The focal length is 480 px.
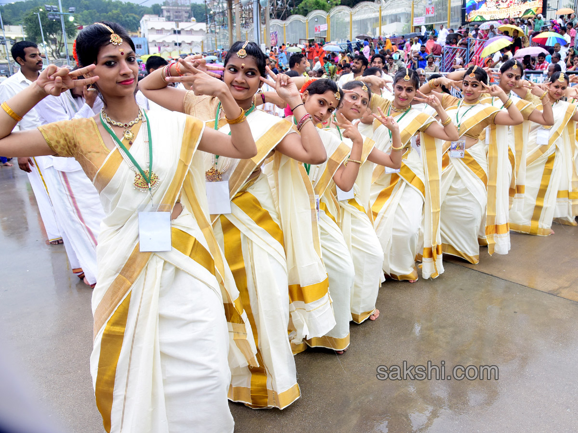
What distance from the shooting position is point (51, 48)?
40188mm

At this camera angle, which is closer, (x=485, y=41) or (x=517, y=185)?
(x=517, y=185)

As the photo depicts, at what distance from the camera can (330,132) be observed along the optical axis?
309 centimetres

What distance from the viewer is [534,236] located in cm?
516

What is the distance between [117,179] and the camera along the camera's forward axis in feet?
5.99

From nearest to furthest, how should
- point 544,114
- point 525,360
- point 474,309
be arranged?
point 525,360, point 474,309, point 544,114

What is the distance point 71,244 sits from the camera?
4039 millimetres

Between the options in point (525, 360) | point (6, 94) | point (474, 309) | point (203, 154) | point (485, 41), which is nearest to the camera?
point (203, 154)

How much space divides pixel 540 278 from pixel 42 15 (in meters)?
42.1

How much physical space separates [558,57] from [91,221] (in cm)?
861

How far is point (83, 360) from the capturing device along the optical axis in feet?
9.59

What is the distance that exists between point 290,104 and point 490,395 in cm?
187

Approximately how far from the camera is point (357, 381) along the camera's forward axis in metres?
2.70

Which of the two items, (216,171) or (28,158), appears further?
(28,158)

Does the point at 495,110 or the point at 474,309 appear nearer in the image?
the point at 474,309

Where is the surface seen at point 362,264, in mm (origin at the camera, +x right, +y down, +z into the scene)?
(510, 334, 3303)

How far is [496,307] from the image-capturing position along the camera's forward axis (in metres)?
3.52

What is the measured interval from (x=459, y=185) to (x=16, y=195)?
6351 millimetres

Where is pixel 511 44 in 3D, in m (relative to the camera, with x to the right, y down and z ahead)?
(5.85, -4.53, 12.60)

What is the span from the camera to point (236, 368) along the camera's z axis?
8.14 ft

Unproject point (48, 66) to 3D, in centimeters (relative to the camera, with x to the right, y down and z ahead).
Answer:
(-85, -53, 169)

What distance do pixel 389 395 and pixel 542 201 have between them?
12.1 feet

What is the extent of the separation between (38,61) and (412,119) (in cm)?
323
